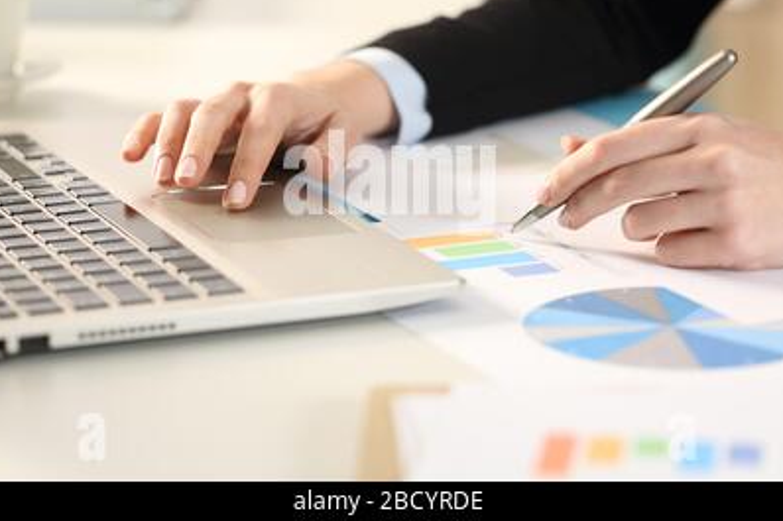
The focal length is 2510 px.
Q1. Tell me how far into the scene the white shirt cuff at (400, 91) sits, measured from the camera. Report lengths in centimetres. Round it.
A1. 133 cm

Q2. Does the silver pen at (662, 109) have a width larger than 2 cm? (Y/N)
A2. N

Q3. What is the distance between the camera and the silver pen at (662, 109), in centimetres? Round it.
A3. 117 cm

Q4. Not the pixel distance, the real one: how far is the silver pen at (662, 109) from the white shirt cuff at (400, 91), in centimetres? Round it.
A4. 20 cm

